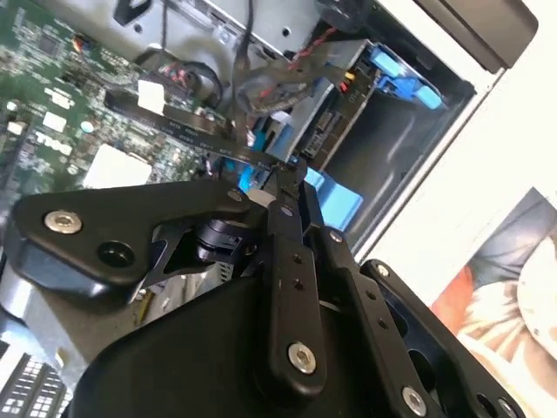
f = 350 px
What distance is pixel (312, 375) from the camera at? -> 0.062 meters
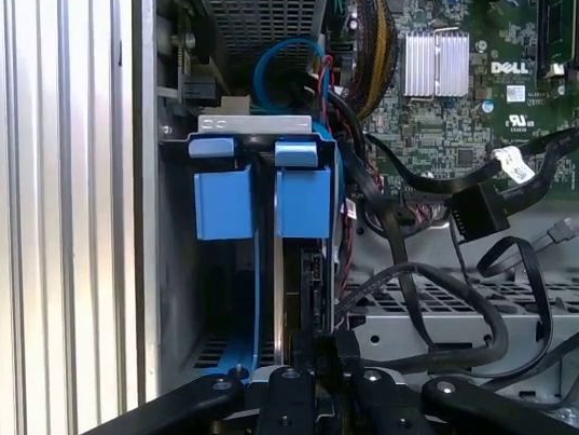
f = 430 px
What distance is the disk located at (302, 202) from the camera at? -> 0.166 meters
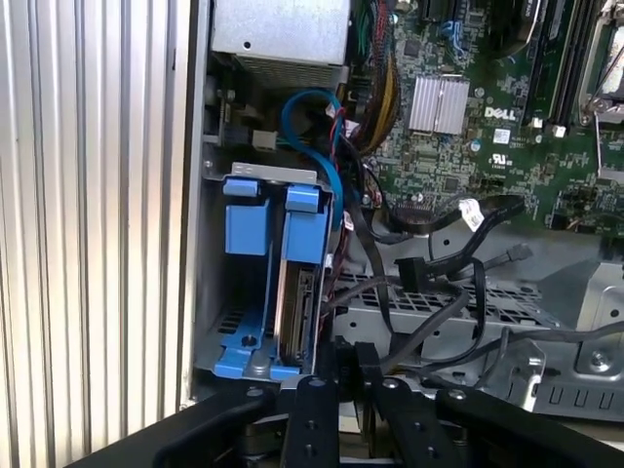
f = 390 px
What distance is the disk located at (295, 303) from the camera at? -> 0.217 meters
